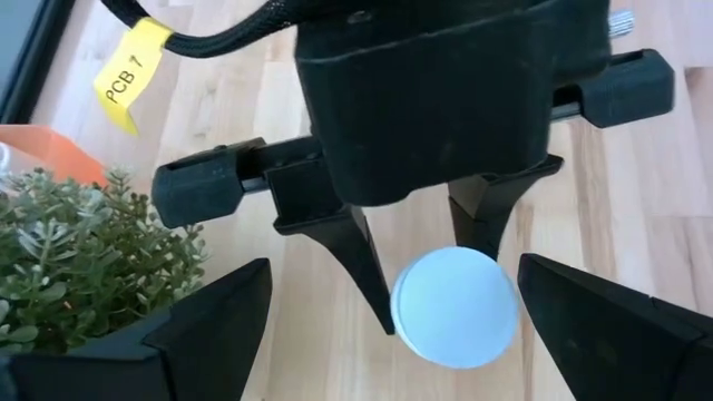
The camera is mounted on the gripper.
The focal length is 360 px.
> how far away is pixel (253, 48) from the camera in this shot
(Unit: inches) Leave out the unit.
14.6
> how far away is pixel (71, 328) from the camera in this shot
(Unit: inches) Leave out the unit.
5.4
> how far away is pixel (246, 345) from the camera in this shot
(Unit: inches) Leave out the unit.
3.5
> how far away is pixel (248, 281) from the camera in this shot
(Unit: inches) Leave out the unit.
3.5
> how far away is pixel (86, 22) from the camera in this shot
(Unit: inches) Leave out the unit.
16.2
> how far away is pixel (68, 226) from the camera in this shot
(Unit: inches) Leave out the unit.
5.5
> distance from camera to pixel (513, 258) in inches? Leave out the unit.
11.0
